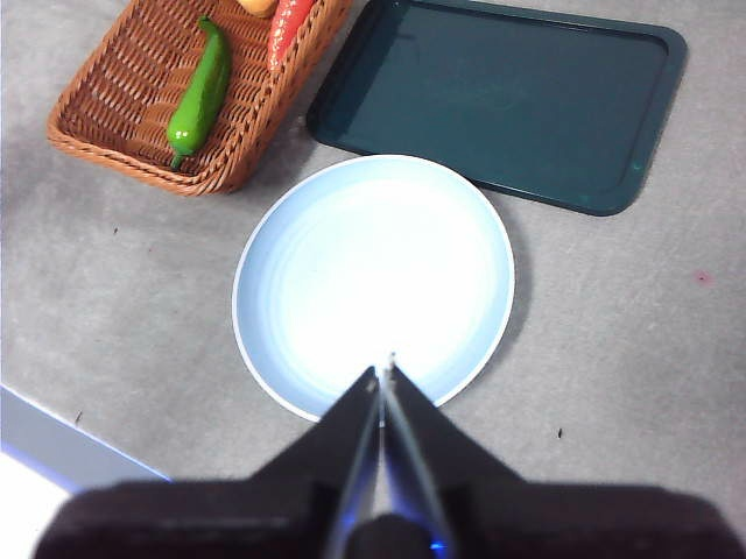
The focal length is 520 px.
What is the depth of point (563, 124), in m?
0.390
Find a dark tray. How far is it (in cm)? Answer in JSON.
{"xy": [501, 98], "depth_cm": 41.1}
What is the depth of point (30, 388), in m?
0.418
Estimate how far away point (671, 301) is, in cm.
33.1
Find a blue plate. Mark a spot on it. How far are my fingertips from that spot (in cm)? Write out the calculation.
Where the fingertips would meet: pixel (386, 403), depth ≈ 12.3 cm
Blue plate: pixel (373, 281), depth ≈ 38.4 cm
Forward = object depth - fingertip depth = 38.4 - 12.3 = 26.1 cm
Right of the fingertips ≈ -0.7 cm
Down from the fingertips ≈ -2.7 cm
Straight-line distance = sqrt(forward^2 + right^2 + down^2) = sqrt(26.1^2 + (-0.7)^2 + (-2.7)^2) = 26.2 cm
